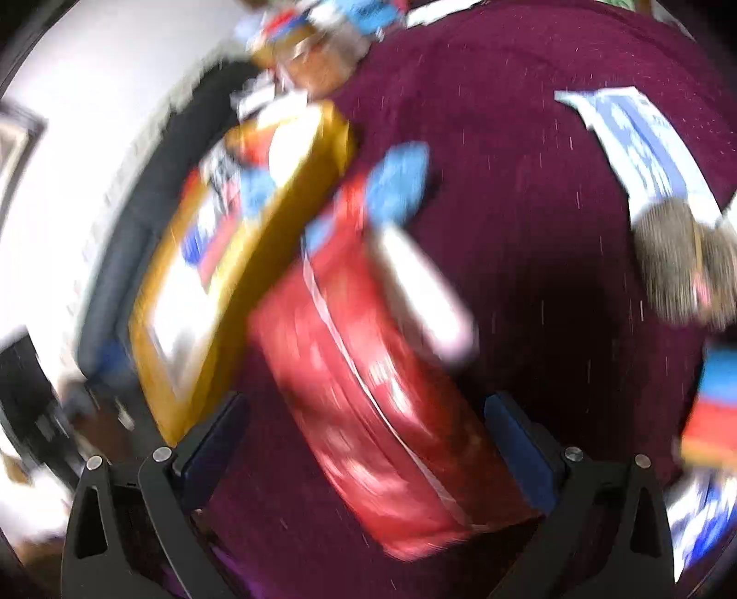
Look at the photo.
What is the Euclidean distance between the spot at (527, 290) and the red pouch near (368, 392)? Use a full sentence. Taking depth into account, the spot at (527, 290) and the red pouch near (368, 392) are 9.2 cm apart.
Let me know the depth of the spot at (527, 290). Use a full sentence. The spot at (527, 290) appears at a camera distance of 12.7 cm.
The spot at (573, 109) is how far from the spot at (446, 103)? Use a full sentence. The distance separating the spot at (446, 103) and the spot at (573, 109) is roughly 10.9 cm.
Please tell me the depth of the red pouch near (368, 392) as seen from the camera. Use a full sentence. In camera coordinates, the red pouch near (368, 392) has a depth of 10.4 cm.
